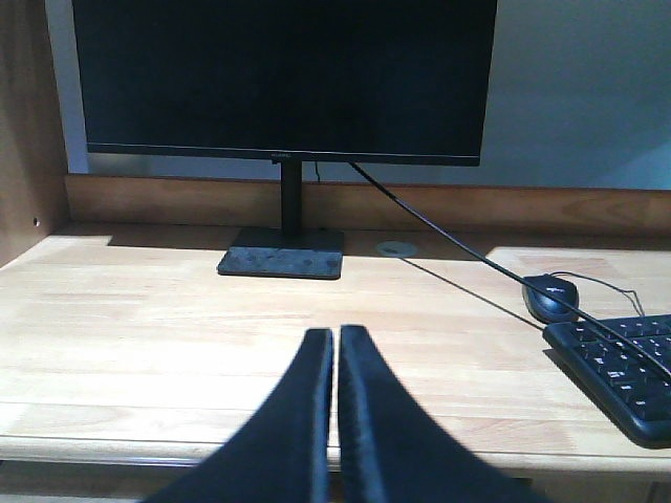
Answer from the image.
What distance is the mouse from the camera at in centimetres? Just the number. 57.6
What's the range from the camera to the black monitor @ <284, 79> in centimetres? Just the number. 67.5
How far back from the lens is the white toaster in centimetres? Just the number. Not in view.
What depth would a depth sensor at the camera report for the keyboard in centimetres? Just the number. 49.0
